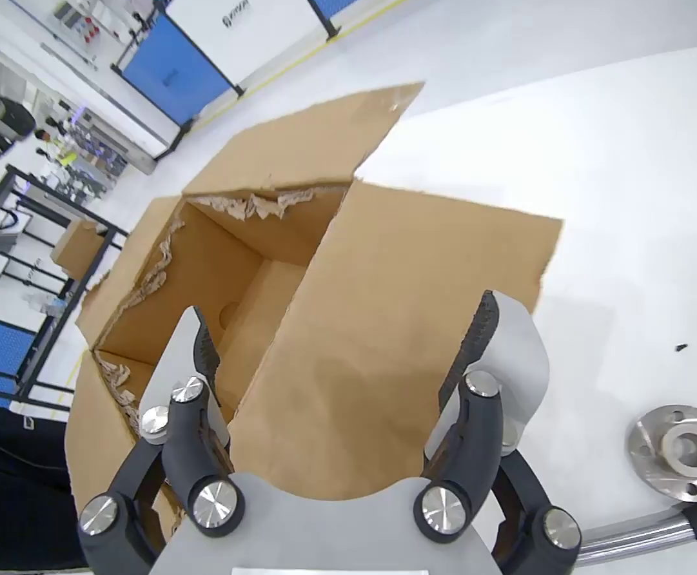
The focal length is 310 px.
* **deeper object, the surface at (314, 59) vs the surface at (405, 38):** the surface at (314, 59)
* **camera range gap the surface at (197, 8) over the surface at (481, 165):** 89.5 inches
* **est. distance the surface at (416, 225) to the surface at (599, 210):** 8.0 inches
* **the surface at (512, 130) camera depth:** 14.5 inches
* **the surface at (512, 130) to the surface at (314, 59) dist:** 123.5 inches
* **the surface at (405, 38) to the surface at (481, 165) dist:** 89.1 inches
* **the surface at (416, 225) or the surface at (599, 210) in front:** the surface at (416, 225)
